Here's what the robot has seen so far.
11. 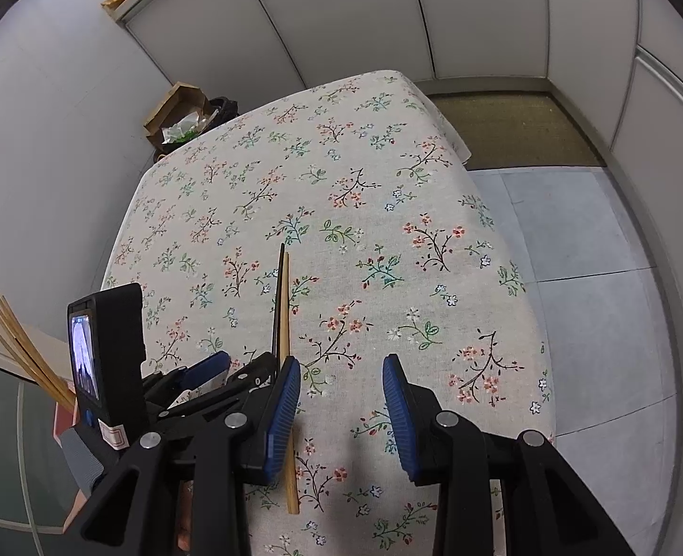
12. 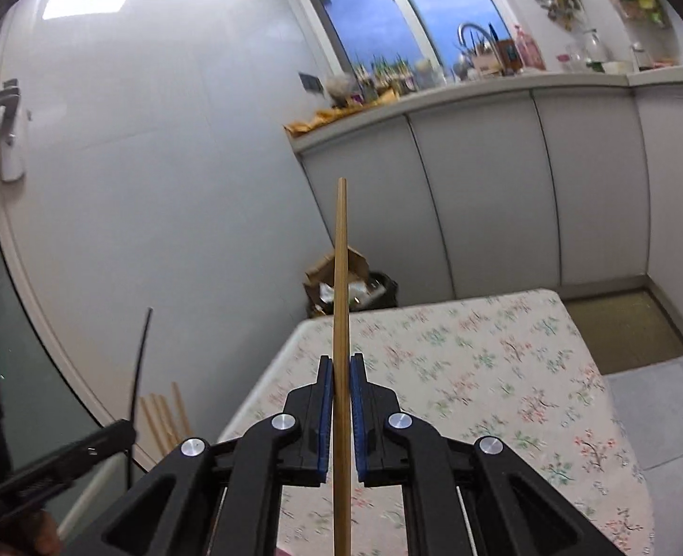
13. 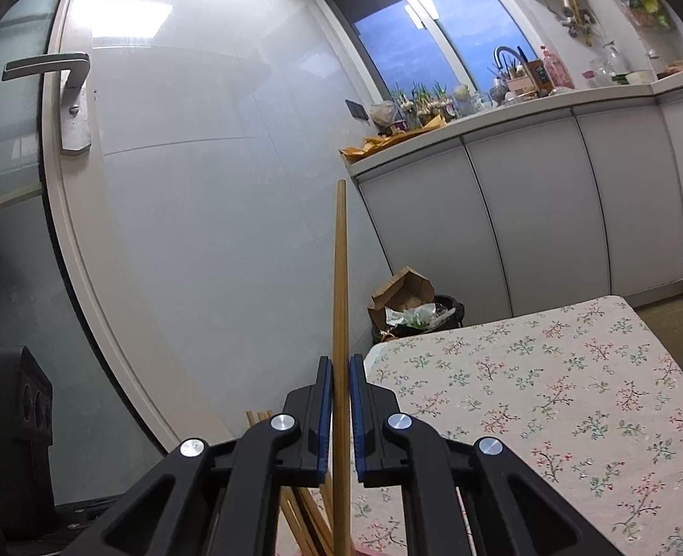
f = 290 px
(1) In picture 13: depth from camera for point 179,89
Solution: around 46.6 cm
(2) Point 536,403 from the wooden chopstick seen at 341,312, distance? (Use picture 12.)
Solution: around 33.4 cm
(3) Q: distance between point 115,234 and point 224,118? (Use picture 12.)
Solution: around 45.3 cm
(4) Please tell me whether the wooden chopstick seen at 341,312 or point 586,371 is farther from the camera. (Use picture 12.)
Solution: point 586,371
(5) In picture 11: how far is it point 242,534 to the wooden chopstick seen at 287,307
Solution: around 22.6 cm
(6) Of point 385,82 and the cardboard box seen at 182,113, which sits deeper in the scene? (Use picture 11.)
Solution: the cardboard box seen at 182,113
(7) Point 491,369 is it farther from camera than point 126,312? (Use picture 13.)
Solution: yes
